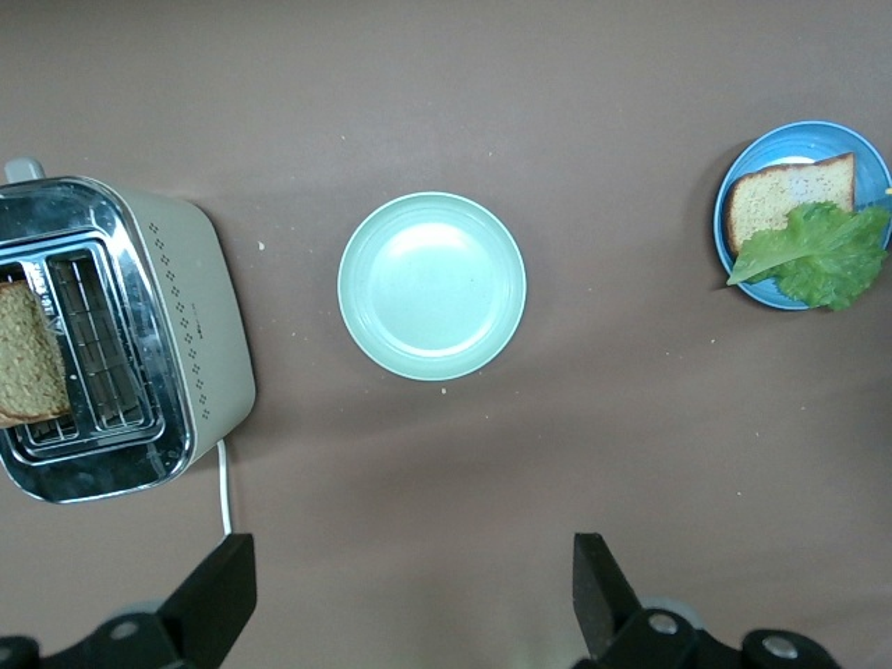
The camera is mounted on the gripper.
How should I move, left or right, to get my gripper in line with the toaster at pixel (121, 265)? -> left
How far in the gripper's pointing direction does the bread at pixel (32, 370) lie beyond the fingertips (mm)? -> 243
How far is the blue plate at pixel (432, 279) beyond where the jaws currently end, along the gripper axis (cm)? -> 43.2
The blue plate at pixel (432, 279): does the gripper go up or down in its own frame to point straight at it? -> up
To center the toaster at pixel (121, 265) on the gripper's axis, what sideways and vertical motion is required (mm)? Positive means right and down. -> -236, -97
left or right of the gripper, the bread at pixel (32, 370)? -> left
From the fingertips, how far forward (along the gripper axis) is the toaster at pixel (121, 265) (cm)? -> 24.6
